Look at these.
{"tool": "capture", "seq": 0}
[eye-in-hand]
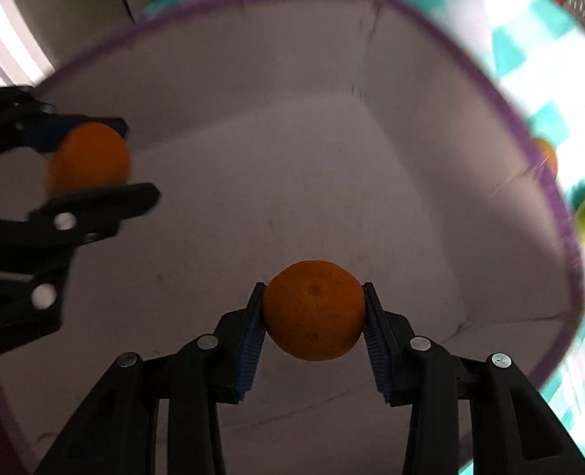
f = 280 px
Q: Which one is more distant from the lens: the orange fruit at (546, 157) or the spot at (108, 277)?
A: spot at (108, 277)
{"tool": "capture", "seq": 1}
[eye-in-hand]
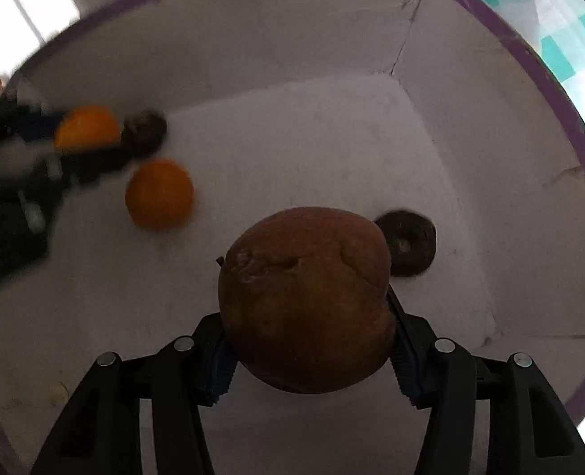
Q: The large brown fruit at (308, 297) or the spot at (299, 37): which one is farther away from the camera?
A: spot at (299, 37)
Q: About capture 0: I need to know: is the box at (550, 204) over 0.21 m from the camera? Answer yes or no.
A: no
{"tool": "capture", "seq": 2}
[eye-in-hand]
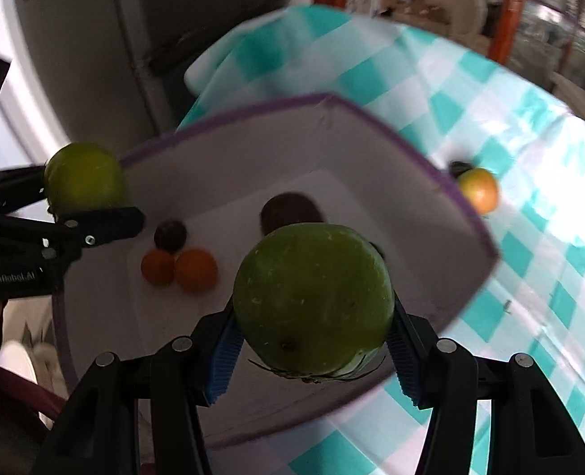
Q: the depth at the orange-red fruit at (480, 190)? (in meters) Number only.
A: 0.290
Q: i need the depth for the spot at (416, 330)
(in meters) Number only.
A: 0.084
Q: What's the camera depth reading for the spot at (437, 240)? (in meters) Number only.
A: 0.228
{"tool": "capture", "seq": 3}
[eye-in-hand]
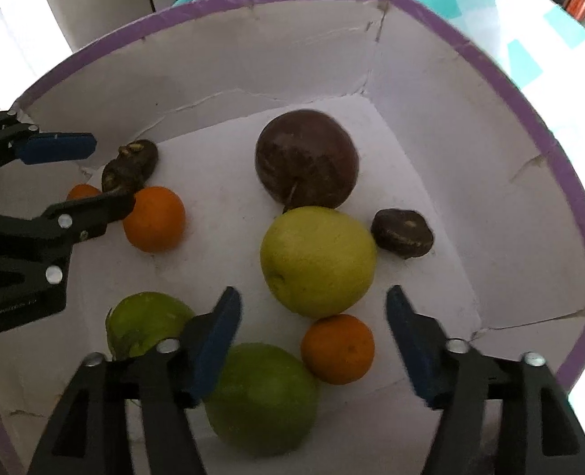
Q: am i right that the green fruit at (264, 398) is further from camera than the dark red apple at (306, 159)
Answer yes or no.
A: no
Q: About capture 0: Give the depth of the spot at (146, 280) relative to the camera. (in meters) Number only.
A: 0.180
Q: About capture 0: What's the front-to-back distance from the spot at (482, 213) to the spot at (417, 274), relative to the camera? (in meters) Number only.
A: 0.036
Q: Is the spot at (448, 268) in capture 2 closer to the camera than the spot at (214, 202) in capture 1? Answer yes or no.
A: no
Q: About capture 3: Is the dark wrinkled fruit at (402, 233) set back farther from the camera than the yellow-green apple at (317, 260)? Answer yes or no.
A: yes
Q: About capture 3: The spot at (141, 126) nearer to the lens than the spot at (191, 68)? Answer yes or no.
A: no
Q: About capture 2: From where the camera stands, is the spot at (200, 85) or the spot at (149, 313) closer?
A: spot at (149, 313)
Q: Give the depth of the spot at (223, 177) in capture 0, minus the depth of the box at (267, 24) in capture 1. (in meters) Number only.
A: 0.058
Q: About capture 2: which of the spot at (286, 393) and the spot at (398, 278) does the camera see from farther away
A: spot at (398, 278)
